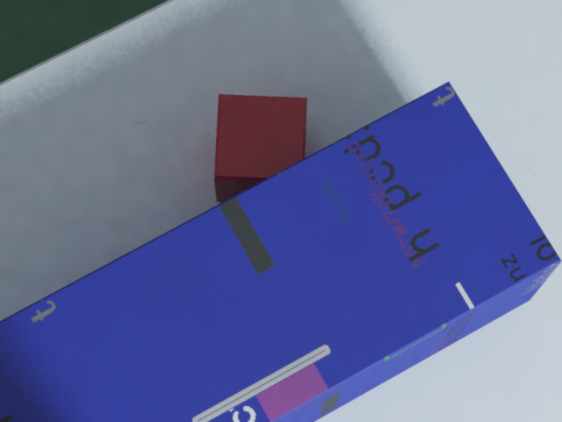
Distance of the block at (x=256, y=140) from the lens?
The depth is 56.8 centimetres.

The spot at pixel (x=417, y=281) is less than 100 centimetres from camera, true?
yes

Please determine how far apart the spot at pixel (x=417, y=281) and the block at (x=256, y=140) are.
Best guess: 9.1 centimetres.

